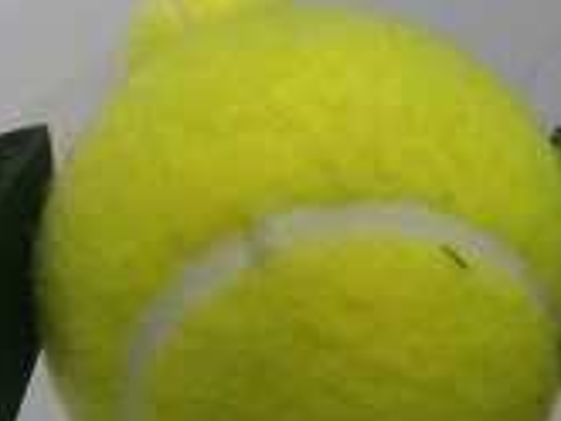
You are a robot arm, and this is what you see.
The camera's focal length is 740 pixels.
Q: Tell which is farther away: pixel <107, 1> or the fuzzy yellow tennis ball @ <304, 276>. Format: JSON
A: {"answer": "pixel <107, 1>"}
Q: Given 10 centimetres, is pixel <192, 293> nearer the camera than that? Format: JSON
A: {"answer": true}
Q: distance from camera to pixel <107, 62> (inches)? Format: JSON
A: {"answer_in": 11.5}
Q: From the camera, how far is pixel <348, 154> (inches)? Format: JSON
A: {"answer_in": 3.0}
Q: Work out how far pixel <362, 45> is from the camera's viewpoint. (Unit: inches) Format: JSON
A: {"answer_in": 3.3}
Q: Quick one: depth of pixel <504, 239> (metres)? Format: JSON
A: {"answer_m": 0.080}
